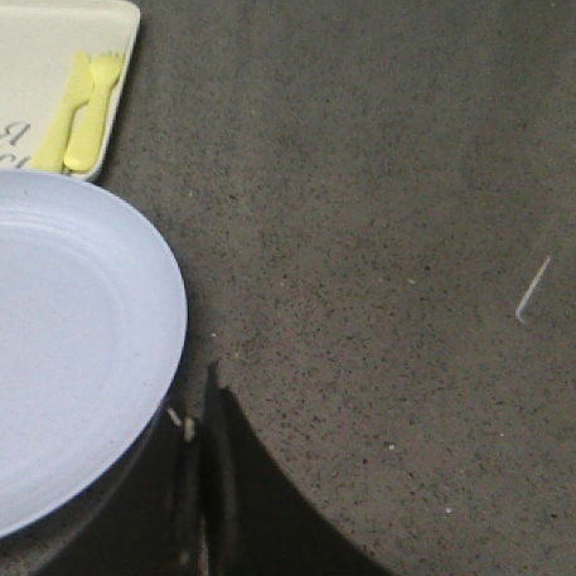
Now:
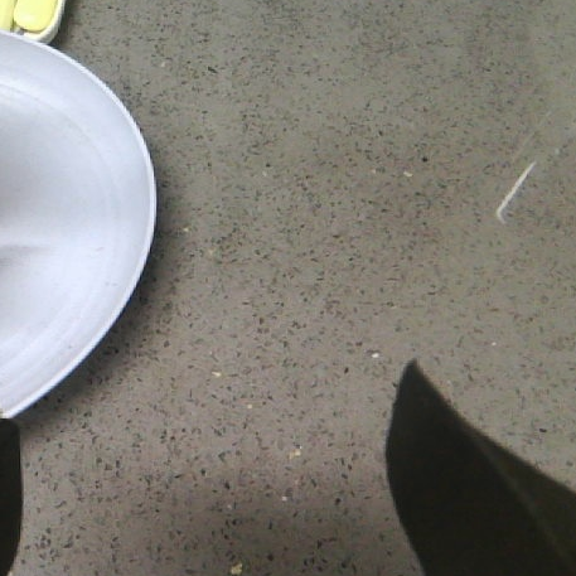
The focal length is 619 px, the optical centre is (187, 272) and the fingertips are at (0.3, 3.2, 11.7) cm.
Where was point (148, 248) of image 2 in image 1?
[180, 354]
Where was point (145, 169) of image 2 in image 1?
[177, 285]
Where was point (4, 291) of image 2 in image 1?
[54, 393]
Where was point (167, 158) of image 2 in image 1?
[195, 273]
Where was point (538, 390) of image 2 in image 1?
[547, 477]
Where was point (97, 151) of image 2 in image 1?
[135, 269]
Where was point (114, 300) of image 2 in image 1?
[150, 399]
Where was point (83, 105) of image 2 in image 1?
[123, 232]
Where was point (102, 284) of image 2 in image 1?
[140, 384]
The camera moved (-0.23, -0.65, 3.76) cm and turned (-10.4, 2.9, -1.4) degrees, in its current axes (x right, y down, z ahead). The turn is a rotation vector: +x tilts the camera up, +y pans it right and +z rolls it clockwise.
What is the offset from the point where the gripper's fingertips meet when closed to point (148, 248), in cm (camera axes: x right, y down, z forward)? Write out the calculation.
In image 1: (180, 354)
Lens distortion: small, but the parallax is too slight for a reliable depth
Depth by eye ≈ 25.0 cm
Right of the camera = (x - centre x) * depth / focal length = (148 - 187) * 25.0 / 619 = -1.6 cm
Down from the camera = (y - centre y) * depth / focal length = (248 - 272) * 25.0 / 619 = -1.0 cm
Offset = (right, down, depth) - fingertips = (-1.6, -1.0, 25.0) - (0.3, 3.2, 11.7) = (-1.9, -4.2, 13.3) cm
Between the fingers? no
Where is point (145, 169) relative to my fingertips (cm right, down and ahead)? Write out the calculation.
In image 1: (177, 285)
Lens distortion: small
With the camera's turn undone = (177, 285) rotated by (10.4, -2.9, 1.4) degrees = (146, 171)
Disparity in y = 171 - 169 = 2 px, too small to triangulate
Depth by eye ≈ 27.4 cm
Right of the camera = (x - centre x) * depth / focal length = (145 - 187) * 27.4 / 619 = -1.9 cm
Down from the camera = (y - centre y) * depth / focal length = (169 - 272) * 27.4 / 619 = -4.6 cm
Offset = (right, down, depth) - fingertips = (-1.9, -4.6, 27.4) - (0.3, 3.2, 11.7) = (-2.2, -7.8, 15.7) cm
Between the fingers? no
